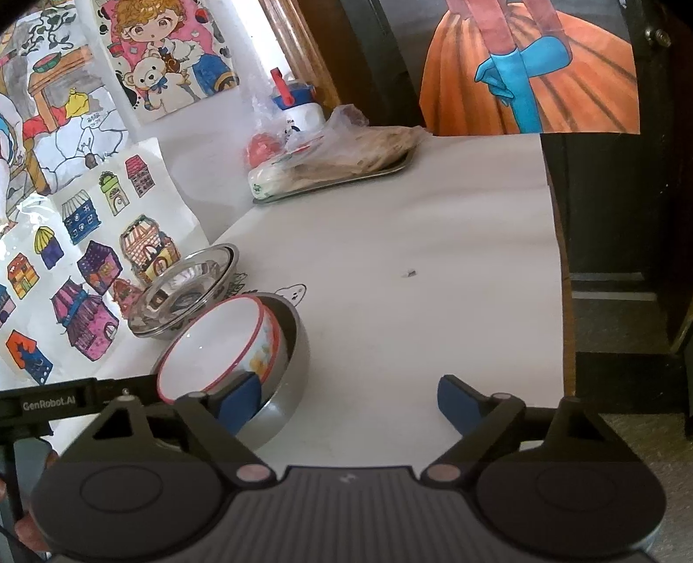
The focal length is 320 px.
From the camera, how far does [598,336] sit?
0.753m

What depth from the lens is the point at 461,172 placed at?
39.4 cm

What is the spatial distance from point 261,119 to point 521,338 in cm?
56.1

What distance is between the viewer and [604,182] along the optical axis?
0.651 m

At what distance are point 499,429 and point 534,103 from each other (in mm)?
842

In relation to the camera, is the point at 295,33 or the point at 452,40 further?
the point at 452,40

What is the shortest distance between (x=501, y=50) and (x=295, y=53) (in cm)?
47.7

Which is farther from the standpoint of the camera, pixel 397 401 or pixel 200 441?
pixel 397 401

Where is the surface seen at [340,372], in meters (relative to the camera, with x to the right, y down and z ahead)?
(-0.004, 0.062, 0.213)

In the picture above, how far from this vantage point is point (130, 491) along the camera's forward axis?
3.9cm

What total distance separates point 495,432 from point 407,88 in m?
0.867

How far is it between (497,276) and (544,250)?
2.00 inches

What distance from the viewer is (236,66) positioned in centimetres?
53.9

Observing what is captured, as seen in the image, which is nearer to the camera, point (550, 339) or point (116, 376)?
point (550, 339)

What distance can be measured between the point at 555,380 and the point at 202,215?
54.0 centimetres

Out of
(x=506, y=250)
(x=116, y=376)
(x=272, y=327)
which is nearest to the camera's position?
(x=272, y=327)

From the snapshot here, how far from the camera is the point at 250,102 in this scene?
0.580m

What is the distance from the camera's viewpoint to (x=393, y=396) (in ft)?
0.606

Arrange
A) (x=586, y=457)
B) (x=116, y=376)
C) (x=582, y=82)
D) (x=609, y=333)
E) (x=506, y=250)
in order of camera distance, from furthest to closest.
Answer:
(x=609, y=333)
(x=582, y=82)
(x=116, y=376)
(x=506, y=250)
(x=586, y=457)

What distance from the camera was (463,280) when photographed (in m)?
0.239

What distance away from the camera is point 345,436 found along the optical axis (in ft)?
0.568

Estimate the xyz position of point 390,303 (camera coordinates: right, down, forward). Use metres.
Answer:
(0.034, 0.017, 0.250)

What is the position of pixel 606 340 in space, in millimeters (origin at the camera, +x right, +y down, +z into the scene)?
(782, 164, 729)
